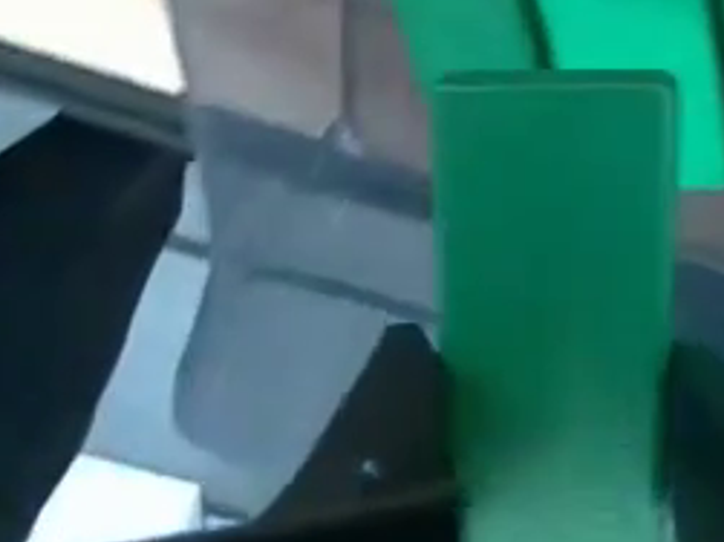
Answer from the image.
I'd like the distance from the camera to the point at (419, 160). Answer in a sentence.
In this image, the depth of the point at (419, 160) is roughly 24.0 centimeters.
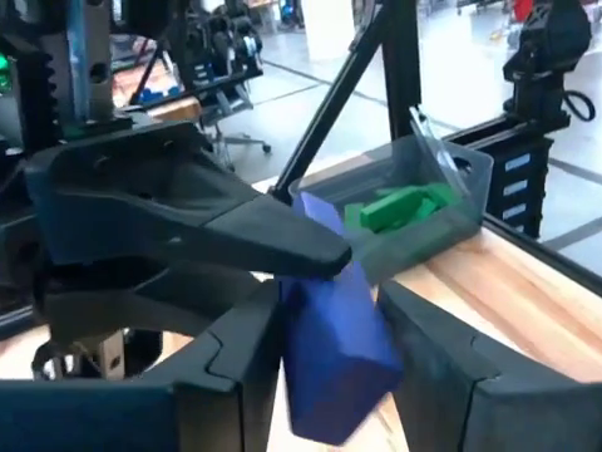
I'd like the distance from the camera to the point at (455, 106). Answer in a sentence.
In this image, the depth of the point at (455, 106) is roughly 306.4 centimeters.
